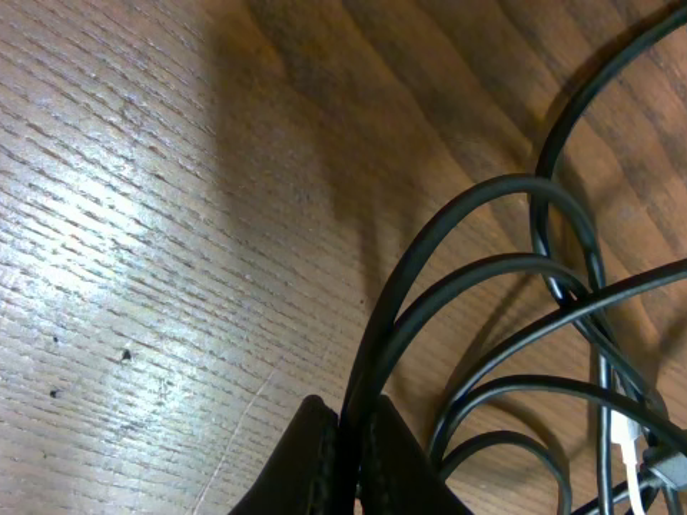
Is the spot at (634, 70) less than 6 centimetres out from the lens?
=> Nope.
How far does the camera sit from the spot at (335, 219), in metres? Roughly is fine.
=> 0.12 metres.
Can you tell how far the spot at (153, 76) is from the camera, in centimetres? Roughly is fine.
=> 10 centimetres.
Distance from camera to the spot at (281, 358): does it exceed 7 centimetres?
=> Yep.
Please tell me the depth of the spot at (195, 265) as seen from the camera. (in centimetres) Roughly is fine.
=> 12 centimetres.
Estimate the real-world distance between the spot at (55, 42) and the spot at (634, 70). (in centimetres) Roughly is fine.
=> 14 centimetres.
